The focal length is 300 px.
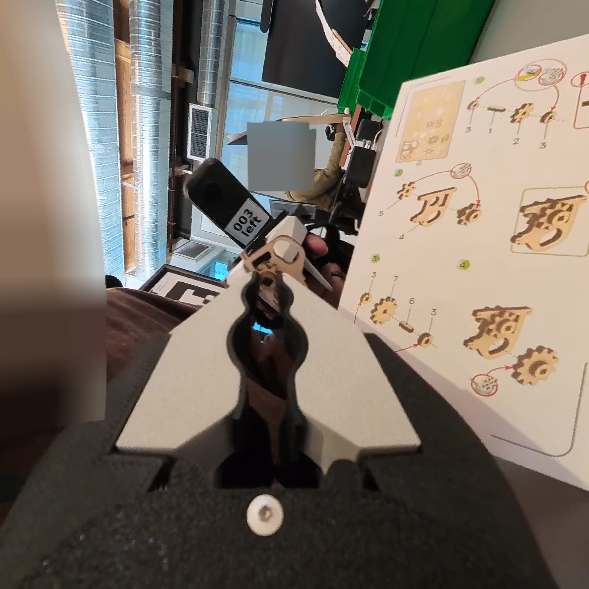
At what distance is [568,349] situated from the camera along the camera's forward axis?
104mm

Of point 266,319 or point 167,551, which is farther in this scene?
point 266,319

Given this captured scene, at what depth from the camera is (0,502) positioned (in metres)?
0.171

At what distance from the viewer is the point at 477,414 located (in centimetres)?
10.9

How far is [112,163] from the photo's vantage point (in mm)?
2783

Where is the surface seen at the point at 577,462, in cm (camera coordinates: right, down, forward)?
(8.3, 5.0, 9.5)

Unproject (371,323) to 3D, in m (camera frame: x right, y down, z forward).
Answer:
(0.033, 0.013, 0.138)

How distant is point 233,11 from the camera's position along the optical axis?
170.69 inches

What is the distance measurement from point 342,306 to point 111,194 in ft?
11.257

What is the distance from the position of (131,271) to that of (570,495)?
446.2 centimetres

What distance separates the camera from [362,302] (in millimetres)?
143

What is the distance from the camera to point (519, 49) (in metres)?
0.233

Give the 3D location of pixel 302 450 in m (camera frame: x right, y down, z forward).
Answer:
(0.001, 0.040, 0.075)

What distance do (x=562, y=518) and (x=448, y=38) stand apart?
404 mm

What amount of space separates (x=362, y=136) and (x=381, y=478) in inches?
38.66

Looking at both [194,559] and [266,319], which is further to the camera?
[266,319]

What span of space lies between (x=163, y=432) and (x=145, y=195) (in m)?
3.940

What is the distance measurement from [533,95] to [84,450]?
0.195 metres

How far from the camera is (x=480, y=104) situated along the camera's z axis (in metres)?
0.145

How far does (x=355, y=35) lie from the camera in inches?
123.97
